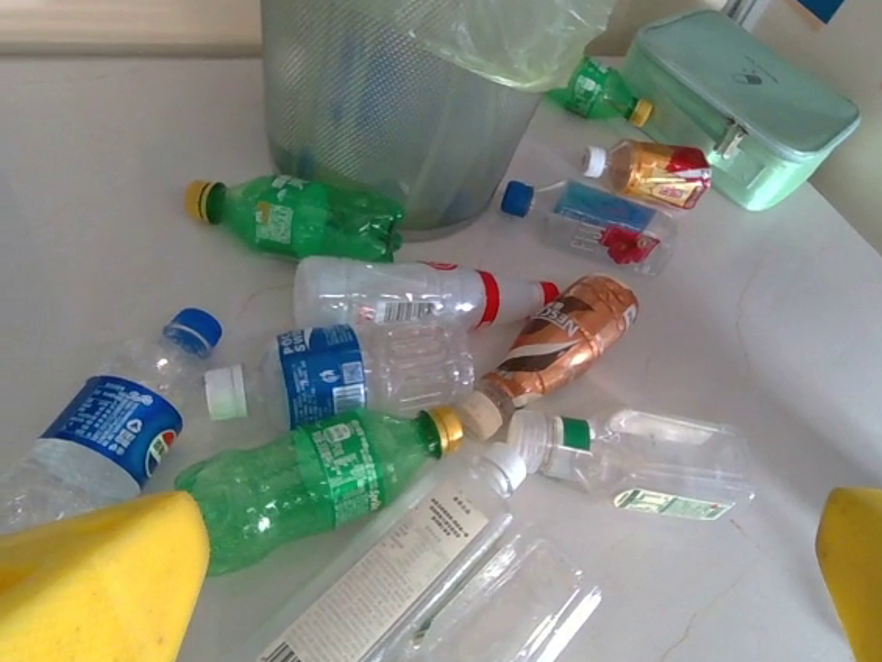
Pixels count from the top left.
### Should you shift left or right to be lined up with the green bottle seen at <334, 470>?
left

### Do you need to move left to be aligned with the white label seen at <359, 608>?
yes

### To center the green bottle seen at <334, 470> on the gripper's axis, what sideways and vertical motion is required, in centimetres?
9 left and 15 down

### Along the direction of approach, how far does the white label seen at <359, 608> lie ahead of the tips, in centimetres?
13

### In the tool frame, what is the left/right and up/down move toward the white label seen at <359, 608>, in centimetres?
7 left and 19 down

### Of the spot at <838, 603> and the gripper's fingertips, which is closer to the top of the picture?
the gripper's fingertips

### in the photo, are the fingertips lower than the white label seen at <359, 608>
no

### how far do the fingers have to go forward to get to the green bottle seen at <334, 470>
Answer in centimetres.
18

